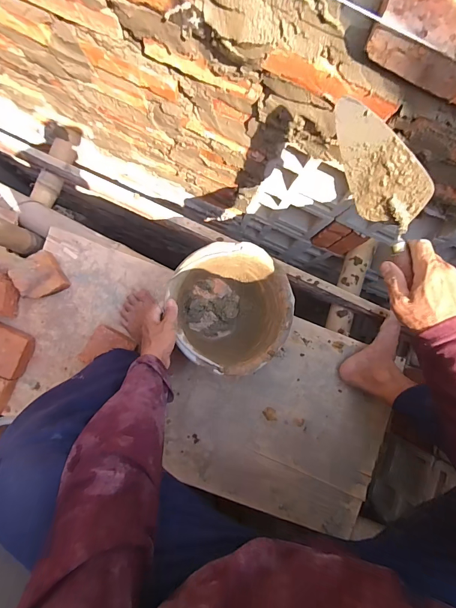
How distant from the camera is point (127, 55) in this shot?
0.545 metres

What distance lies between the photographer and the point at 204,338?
0.798m

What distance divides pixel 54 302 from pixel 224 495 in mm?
620

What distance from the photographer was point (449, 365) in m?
0.373

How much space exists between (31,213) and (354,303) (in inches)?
33.50

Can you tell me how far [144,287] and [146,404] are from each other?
0.406 m

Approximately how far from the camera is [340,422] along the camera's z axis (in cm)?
81.7

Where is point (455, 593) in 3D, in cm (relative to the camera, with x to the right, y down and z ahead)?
(27.9, 35.6, 40.8)

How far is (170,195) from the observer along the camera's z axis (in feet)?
3.684

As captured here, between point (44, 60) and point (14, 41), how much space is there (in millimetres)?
51

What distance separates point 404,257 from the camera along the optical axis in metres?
0.421

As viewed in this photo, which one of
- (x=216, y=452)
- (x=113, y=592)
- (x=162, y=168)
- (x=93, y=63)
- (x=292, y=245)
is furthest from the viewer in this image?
(x=292, y=245)

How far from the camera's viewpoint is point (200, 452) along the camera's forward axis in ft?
2.623

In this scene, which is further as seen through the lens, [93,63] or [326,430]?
[326,430]

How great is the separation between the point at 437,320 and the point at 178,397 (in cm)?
59.1

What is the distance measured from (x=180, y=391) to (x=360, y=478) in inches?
18.91

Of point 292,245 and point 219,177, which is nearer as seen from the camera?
point 219,177

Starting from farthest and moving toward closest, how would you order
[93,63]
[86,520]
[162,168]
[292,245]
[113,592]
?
1. [292,245]
2. [162,168]
3. [93,63]
4. [86,520]
5. [113,592]

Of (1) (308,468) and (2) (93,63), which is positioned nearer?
(2) (93,63)

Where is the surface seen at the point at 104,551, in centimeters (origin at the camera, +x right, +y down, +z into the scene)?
(-10.0, 20.0, 26.9)

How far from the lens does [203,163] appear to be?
76.9cm

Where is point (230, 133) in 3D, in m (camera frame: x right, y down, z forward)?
(0.004, -0.317, 0.627)

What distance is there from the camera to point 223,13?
406 mm
